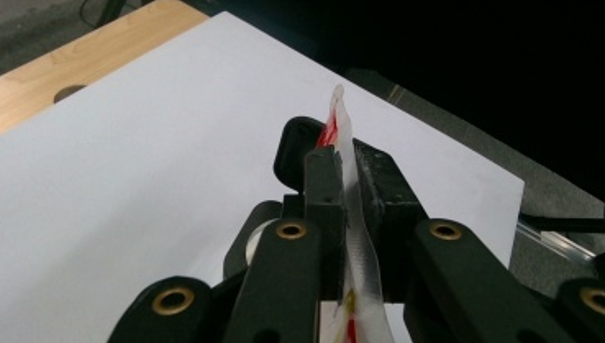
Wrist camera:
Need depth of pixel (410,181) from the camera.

Around 16.8 inches.

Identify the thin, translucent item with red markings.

It looks like a plastic sachet or packet seen edge-on.

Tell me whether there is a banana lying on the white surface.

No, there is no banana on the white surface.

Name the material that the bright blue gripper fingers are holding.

The gripper fingers are black rather than bright blue, and they are holding something that looks like thin, translucent plastic.

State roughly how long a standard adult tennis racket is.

A standard adult tennis racket is about 27 inches, or roughly 69 centimetres, long.

